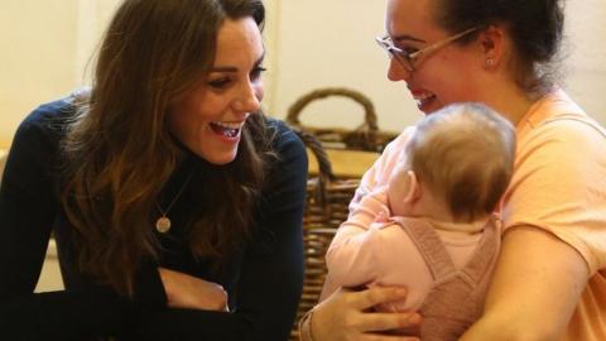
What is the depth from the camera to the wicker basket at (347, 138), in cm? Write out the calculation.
Opposite edges: (288, 108), (396, 135)
Physical size parallel to the image plane: about 26.0 cm
Size in pixels = sqrt((396 - 288)^2 + (135 - 108)^2) = 111 px
Focal length: about 1360 px
Distance = focal length * physical size / size in pixels = 1360 * 26.0 / 111 = 318.6 cm
